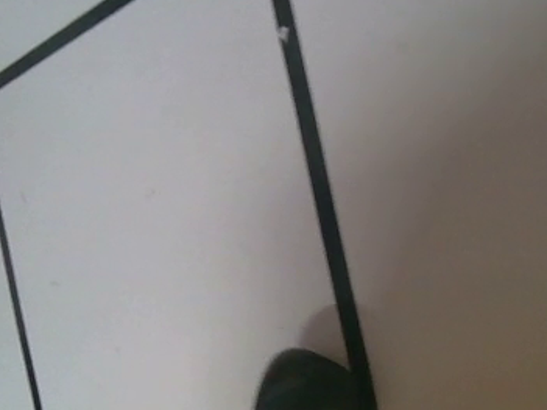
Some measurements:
Is pixel column 67, row 95 less than 75 mm away from where the picture was taken?
Answer:
No
What's the depth of the black earbud at column 298, row 407 in this frame?
Answer:
Approx. 97 mm
Where along the depth axis is pixel column 455, row 74, counting from the camera?
Answer:
Approx. 87 mm
Is pixel column 448, row 384 less than 210 mm out from the lens?
Answer:
Yes
Which is further into the scene, pixel column 11, row 8 or pixel column 455, row 351?
Answer:
Pixel column 11, row 8
Looking at this photo, what's the depth of pixel column 457, row 94?
Answer:
Approx. 87 mm
